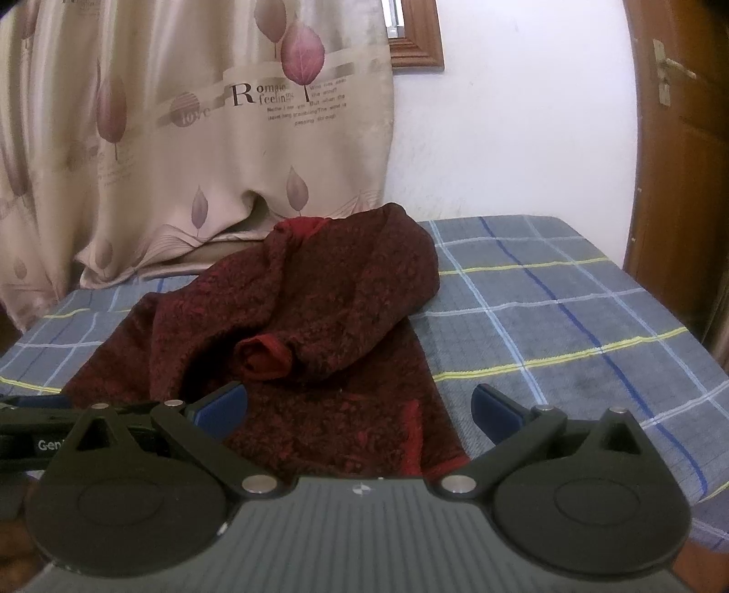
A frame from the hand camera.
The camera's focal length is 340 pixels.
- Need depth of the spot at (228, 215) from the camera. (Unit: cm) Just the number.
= 62.6
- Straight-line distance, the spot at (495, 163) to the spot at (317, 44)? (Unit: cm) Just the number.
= 41.4
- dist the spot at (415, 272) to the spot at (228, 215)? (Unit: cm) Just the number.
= 43.4
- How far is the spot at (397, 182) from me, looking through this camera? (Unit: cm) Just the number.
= 63.0
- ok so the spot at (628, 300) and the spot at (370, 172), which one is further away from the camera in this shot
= spot at (370, 172)
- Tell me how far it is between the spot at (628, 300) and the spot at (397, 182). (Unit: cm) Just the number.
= 46.4
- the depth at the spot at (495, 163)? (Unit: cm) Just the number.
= 59.6
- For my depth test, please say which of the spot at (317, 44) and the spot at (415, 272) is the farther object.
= spot at (317, 44)
